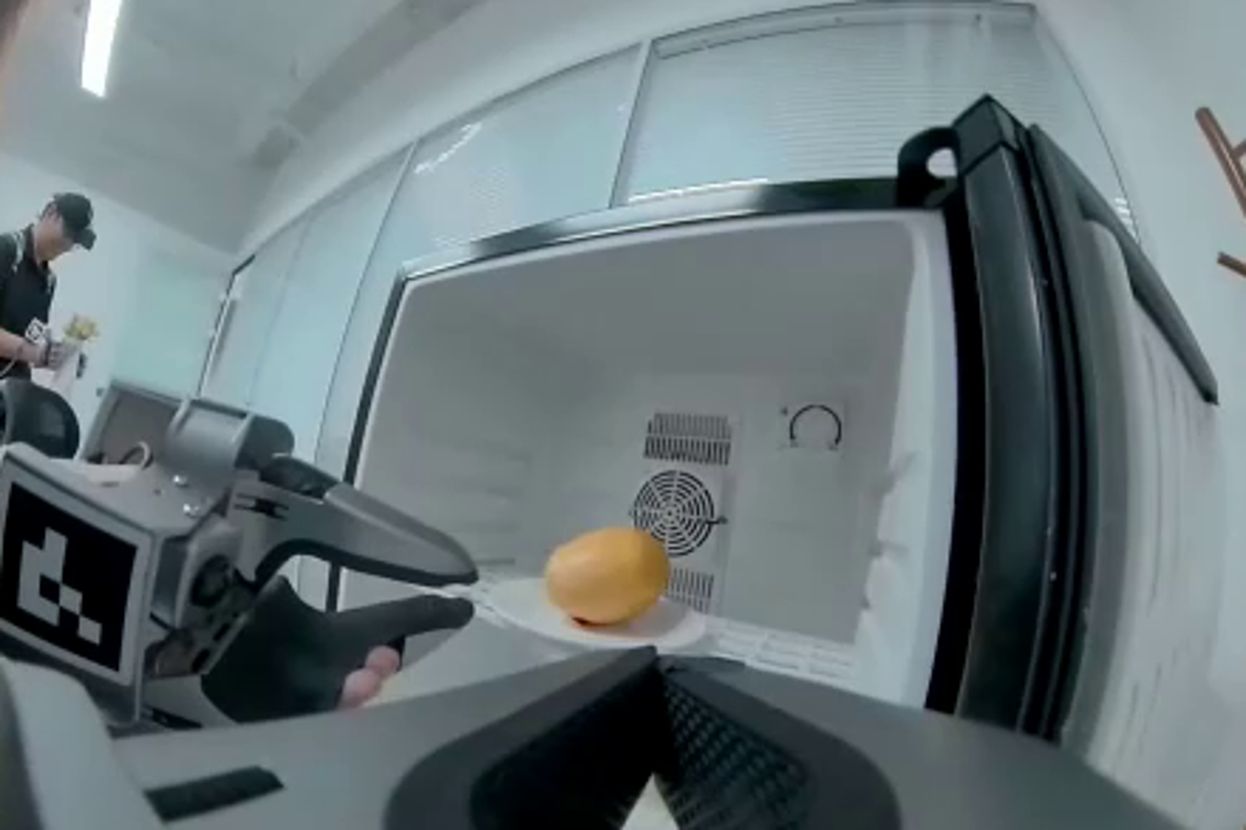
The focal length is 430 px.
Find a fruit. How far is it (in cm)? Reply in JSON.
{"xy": [604, 576], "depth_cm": 24.6}
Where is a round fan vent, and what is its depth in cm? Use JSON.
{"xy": [672, 505], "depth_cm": 39.1}
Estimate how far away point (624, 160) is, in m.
0.913
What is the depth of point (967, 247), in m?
0.148
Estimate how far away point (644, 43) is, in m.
0.973
